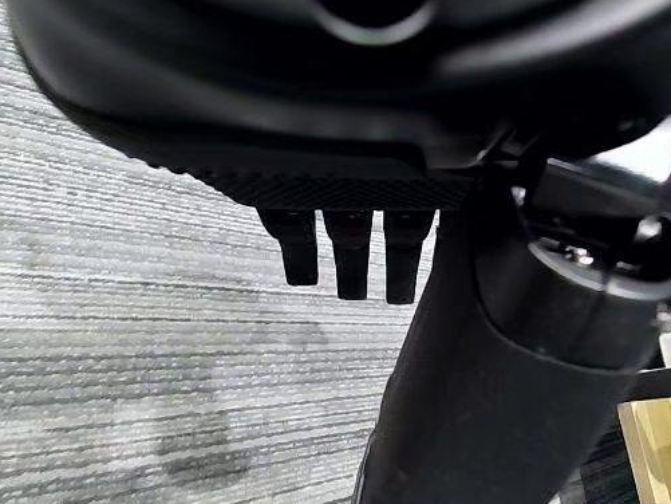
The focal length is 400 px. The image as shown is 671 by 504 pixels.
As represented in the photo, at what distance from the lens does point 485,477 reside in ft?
0.19

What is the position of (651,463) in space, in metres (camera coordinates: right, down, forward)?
(0.293, 0.195, 0.331)

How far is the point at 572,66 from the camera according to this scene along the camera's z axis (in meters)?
0.04

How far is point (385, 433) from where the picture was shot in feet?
0.22

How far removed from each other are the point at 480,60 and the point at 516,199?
18 millimetres

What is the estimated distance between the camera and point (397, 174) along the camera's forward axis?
0.213 ft

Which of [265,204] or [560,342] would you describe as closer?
[560,342]

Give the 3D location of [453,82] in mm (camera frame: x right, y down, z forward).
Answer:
(14, -20, 48)

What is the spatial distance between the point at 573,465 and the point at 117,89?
79mm

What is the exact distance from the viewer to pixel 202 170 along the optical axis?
0.235 feet

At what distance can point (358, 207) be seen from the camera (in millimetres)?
79

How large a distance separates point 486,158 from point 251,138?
0.03m

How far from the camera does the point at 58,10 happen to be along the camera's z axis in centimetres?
4.8

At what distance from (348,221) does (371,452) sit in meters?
0.08

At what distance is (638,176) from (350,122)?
0.04m

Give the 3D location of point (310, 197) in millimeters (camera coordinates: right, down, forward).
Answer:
(-4, -10, 78)

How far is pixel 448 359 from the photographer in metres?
0.05

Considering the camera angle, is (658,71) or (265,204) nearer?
(658,71)

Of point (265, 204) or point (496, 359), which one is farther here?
point (265, 204)

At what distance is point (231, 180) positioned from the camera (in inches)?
2.99
